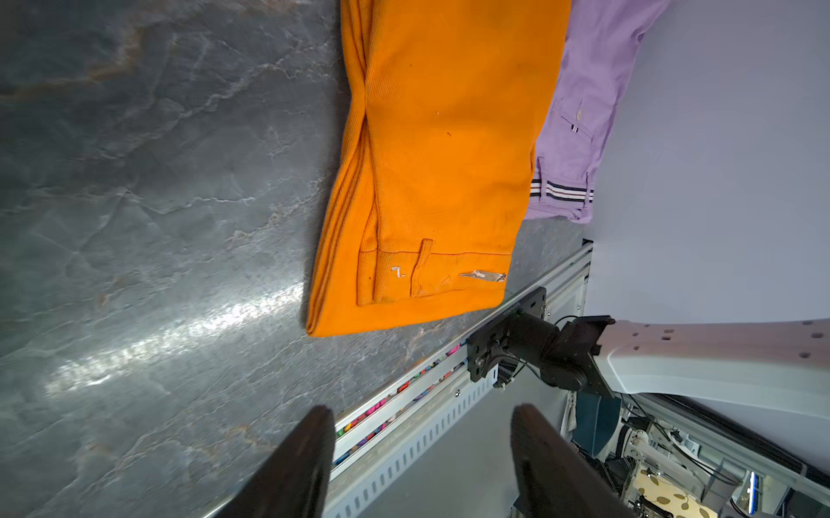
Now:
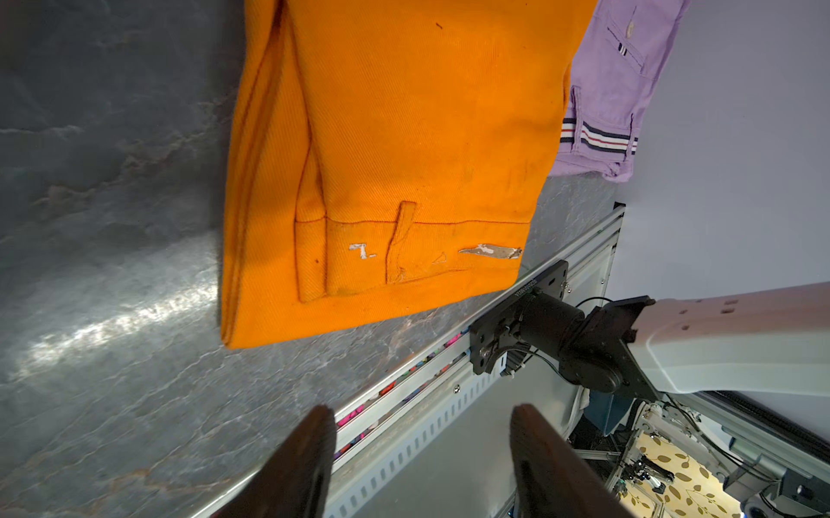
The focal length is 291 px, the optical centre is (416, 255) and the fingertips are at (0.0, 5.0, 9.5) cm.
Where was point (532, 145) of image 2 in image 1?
[509, 199]
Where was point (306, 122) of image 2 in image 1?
[373, 192]
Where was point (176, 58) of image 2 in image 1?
[303, 158]
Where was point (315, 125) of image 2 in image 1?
[378, 194]
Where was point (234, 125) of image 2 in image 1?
[333, 194]
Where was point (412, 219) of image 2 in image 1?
[429, 250]
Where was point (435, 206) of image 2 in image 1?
[444, 242]
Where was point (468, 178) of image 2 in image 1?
[466, 222]
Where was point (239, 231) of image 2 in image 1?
[330, 257]
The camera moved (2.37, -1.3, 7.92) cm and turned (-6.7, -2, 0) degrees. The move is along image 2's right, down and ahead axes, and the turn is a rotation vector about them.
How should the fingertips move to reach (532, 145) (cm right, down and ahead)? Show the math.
In image 1: (509, 199)
Lens distortion: small, but non-square pixels can throw off triangulation
Depth by eye ≈ 22.3 cm
Right of the camera ≈ 8.9 cm
Down from the camera ≈ -7.9 cm
From the fingertips = (right, down, depth) − fingertips = (8.9, -7.9, 22.3) − (0.0, 5.0, 9.5) = (8.9, -12.9, 12.8) cm
Between the fingers? no
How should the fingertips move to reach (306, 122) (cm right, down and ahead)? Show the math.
In image 1: (373, 192)
Lens distortion: small
With the camera's turn undone = (373, 192) rotated by (6.7, 2, 0) degrees = (382, 156)
Parallax in x = 382 − 306 = 76 px
Pixels from centre = 382 − 416 = -34 px
Depth = (focal length × move right − pixels from centre × move ahead) ÷ parallax = (291 × 2.37 − (-34) × 7.92) ÷ 76 = (689.67 − (-269.28)) ÷ 76 = 958.95 ÷ 76 = 12.6 cm
Right of the camera ≈ -4.8 cm
Down from the camera ≈ -5.4 cm
From the fingertips = (right, down, depth) − fingertips = (-4.8, -5.4, 12.6) − (0.0, 5.0, 9.5) = (-4.8, -10.4, 3.1) cm
Between the fingers? no
